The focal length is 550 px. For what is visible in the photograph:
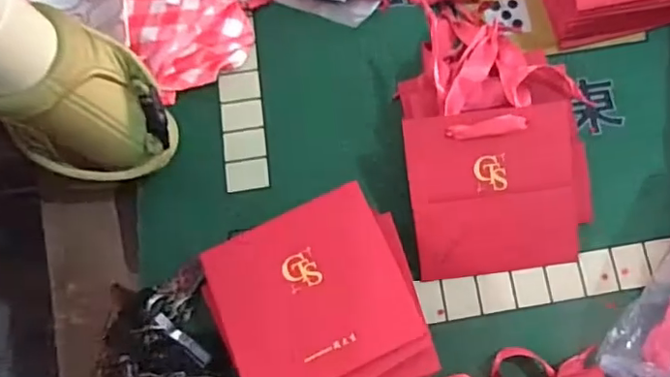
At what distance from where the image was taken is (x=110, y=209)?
561 millimetres

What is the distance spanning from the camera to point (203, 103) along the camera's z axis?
1.871ft

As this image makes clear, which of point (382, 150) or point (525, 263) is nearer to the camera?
point (525, 263)

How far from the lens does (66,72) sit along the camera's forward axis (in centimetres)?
43.4

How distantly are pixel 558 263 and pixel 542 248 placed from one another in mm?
20

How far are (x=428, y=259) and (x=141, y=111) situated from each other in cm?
26.6

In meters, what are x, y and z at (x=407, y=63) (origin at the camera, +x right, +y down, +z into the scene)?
(0.074, -0.121, 0.551)

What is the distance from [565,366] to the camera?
0.41m

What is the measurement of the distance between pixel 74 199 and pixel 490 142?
1.244 feet

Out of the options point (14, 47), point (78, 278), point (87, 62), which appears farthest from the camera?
point (78, 278)

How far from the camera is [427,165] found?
46.0cm

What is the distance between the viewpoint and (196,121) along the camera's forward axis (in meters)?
0.57

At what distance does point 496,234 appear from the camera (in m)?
0.46

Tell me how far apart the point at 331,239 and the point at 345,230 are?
0.043 feet

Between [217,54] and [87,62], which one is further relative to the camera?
[217,54]

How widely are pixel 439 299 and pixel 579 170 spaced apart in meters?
0.17

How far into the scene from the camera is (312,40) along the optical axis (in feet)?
1.99

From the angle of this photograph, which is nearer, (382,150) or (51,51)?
(51,51)

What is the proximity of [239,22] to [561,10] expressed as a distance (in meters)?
0.31

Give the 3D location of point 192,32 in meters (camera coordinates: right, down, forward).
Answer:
(-0.126, -0.143, 0.575)

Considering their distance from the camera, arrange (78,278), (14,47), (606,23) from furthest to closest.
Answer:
(78,278) > (606,23) > (14,47)

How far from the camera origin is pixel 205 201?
54.8 cm

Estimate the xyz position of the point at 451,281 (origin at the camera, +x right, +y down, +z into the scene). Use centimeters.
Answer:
(10.4, 8.2, 47.2)
